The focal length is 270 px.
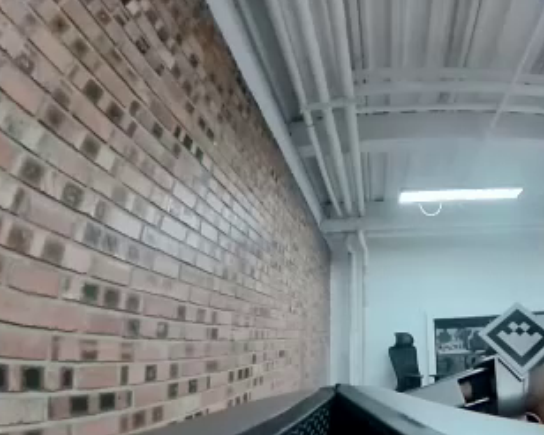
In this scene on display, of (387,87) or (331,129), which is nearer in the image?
(387,87)

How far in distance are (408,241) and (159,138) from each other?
11.127ft

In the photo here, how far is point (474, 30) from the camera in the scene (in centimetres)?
126.6

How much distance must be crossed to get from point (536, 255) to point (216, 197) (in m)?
4.124

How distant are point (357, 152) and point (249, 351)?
1652 millimetres

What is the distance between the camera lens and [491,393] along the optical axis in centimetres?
16.5

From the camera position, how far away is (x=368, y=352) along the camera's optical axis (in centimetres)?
291.5

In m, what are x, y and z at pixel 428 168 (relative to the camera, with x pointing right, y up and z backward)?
(1.732, 0.593, -2.665)

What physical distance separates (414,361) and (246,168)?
2.925 metres

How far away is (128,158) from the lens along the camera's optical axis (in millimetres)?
708

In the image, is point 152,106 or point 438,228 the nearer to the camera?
point 152,106

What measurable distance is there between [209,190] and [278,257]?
0.811m

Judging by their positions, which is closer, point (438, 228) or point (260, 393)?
point (260, 393)

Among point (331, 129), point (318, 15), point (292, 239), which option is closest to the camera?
point (318, 15)

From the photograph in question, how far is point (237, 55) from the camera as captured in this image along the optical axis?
128.9cm

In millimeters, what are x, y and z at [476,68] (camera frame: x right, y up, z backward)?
(1418, 1167, -1481)

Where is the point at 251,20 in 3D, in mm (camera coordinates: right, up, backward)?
(-167, 1142, -1423)

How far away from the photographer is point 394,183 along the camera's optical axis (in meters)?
3.048

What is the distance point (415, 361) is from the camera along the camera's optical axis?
2600 millimetres

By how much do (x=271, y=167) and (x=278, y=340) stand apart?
43.02 inches

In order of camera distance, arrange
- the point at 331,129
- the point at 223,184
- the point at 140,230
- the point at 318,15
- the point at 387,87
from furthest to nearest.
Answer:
1. the point at 331,129
2. the point at 387,87
3. the point at 318,15
4. the point at 223,184
5. the point at 140,230

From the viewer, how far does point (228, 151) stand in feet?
4.000

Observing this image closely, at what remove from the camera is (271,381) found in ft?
4.579
